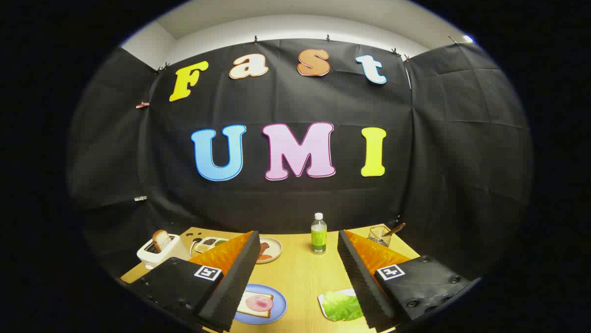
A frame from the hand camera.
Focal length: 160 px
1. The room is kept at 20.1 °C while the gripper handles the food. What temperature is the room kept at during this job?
20.1 °C
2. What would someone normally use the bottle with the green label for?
Holding a drink
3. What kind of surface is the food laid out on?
The food is laid out on a light wooden table.
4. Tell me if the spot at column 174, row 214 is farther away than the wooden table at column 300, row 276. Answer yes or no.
Yes.
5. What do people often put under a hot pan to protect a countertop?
A trivet
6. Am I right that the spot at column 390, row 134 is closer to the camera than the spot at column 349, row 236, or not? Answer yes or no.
No.
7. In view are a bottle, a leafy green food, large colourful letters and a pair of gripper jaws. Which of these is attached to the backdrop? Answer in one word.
Letters
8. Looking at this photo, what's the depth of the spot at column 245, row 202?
80.5 cm.
